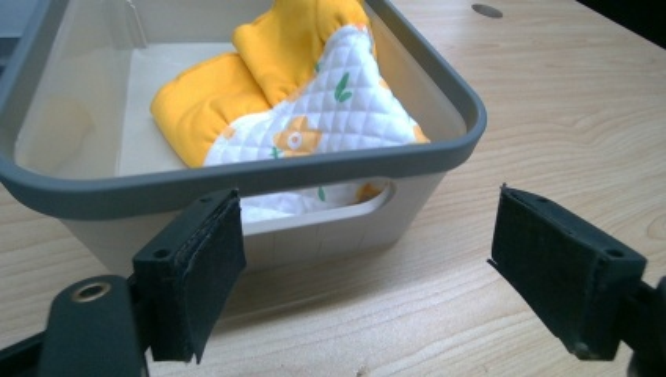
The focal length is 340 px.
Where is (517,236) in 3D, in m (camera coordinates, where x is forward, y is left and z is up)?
(0.087, -0.048, -0.013)

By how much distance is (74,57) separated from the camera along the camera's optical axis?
0.583ft

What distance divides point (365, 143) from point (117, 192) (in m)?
0.102

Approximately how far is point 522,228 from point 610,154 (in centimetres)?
30.7

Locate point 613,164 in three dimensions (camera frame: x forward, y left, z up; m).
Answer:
(0.299, -0.250, 0.021)

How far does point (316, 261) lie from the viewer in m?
0.193

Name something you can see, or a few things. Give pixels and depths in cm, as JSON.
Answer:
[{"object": "cloth", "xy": [314, 101], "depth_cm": 18.6}]

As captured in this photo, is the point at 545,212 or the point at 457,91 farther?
the point at 457,91

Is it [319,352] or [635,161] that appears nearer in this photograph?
[319,352]

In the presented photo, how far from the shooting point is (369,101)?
0.526 feet

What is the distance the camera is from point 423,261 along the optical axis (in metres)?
0.204

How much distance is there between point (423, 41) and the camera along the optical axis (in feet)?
0.646

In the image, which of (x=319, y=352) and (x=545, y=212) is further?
(x=319, y=352)

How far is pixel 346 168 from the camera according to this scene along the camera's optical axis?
125 millimetres

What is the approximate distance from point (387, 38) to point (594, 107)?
282 mm

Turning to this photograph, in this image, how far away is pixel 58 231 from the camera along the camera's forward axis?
0.181m

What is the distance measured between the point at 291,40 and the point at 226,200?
16.2cm

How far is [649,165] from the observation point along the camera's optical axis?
0.307 m
